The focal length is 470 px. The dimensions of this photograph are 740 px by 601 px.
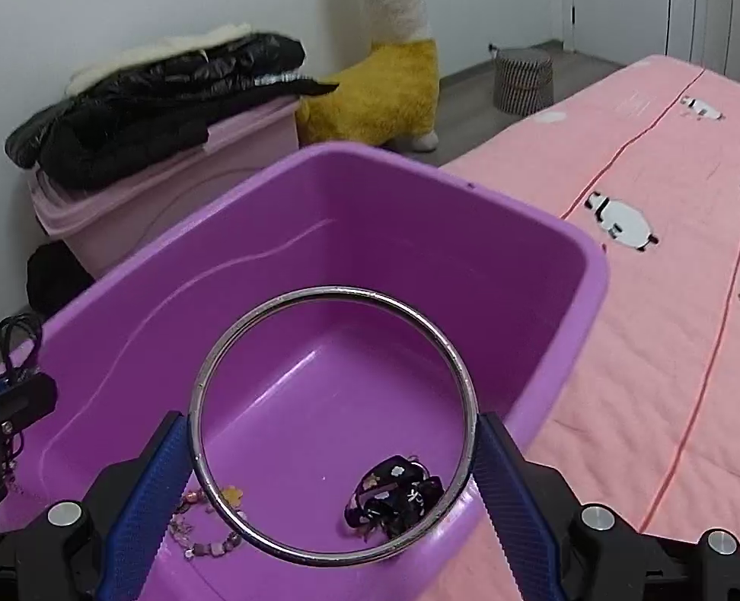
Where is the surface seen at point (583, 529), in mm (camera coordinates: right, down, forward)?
(39, 40, 70)

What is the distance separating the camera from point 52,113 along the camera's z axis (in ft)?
2.72

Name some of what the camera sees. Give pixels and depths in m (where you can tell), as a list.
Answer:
- black patterned scrunchie (392, 496): 0.320 m
- beaded bracelet (206, 535)
- purple plastic tub (572, 279)
- large silver bangle (328, 295)

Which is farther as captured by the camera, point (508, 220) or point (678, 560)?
point (508, 220)

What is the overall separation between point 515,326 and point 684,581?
285 mm

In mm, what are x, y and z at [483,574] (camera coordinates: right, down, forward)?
(88, 201, 298)

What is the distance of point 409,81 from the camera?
1446 mm

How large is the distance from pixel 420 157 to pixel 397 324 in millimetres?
1320

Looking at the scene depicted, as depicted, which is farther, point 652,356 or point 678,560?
point 652,356

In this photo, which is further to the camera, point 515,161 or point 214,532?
point 515,161

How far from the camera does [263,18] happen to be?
135.3 centimetres

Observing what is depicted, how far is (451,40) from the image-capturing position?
6.660 feet

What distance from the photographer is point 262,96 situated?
1.01 metres

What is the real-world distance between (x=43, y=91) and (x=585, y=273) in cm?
139.9

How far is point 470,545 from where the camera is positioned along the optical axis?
31.5 cm

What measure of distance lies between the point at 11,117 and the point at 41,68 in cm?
16.3

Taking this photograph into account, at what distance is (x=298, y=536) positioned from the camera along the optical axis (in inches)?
12.79

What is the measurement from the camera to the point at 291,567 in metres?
0.31
